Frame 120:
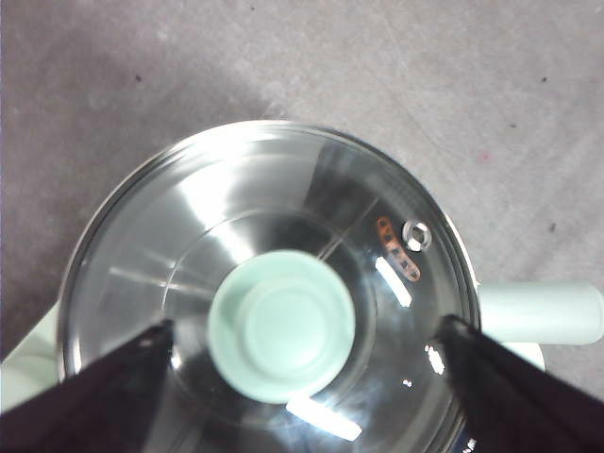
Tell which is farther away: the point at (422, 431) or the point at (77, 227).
point at (77, 227)
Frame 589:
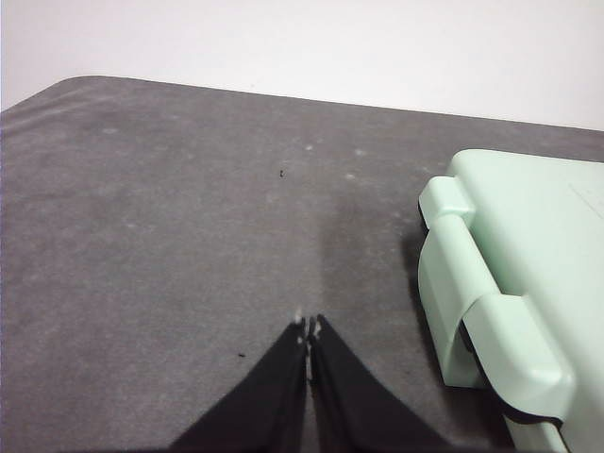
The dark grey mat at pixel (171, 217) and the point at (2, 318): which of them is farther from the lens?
dark grey mat at pixel (171, 217)
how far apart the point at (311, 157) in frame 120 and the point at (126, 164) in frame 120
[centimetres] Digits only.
18.3
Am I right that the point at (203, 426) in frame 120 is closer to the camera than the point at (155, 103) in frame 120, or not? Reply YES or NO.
YES
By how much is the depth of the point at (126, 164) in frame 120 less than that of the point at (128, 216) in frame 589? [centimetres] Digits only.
5.4
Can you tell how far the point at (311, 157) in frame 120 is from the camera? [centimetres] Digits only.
17.8
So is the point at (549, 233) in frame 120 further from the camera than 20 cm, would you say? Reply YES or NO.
YES
